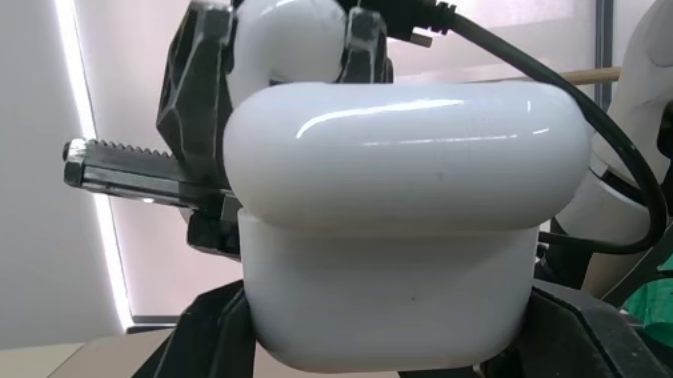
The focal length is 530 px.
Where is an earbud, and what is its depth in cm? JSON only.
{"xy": [289, 29], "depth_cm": 9.0}
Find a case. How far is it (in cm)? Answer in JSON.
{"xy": [395, 226], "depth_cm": 7.3}
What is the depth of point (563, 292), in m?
0.084
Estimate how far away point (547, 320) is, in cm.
8.2
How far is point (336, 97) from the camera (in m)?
0.069
